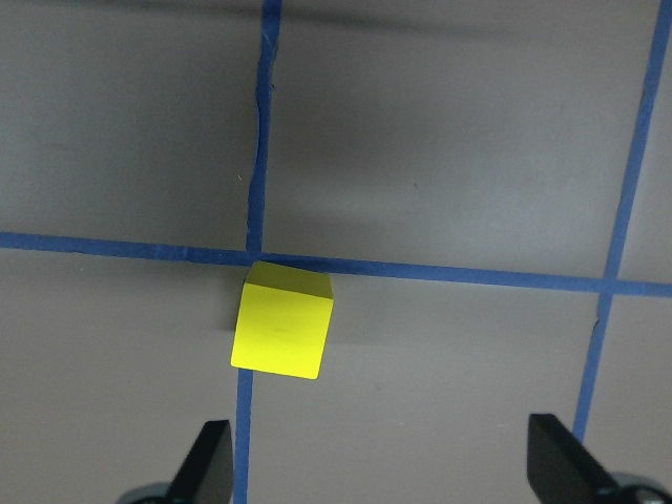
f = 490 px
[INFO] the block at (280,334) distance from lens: 26.1 centimeters
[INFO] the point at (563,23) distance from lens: 28.5 centimeters
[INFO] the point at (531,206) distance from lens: 30.5 centimeters
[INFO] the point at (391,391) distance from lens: 32.6 centimeters
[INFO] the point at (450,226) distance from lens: 30.4 centimeters
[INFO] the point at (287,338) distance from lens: 26.2 centimeters
